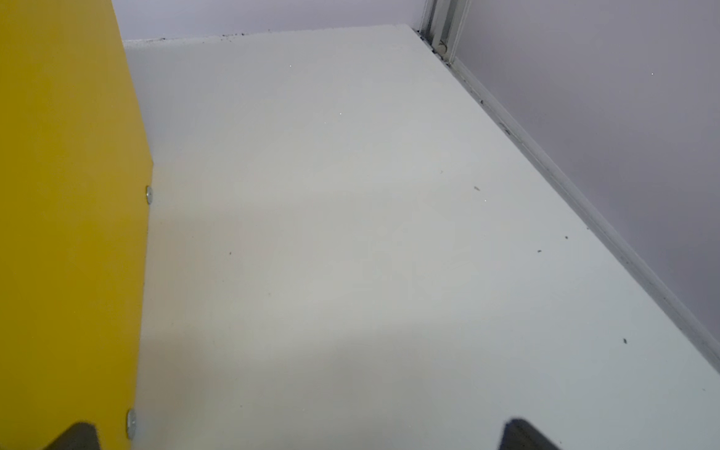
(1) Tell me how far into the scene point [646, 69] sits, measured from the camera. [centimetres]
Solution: 31.3 centimetres
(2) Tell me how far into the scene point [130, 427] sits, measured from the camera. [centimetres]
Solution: 15.9 centimetres
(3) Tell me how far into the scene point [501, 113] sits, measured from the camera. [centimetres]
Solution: 43.3 centimetres
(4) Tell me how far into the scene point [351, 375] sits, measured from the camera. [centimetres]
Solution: 20.0 centimetres
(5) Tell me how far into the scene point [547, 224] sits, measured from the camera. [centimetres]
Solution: 28.9 centimetres
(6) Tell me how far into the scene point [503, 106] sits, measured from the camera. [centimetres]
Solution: 43.9 centimetres
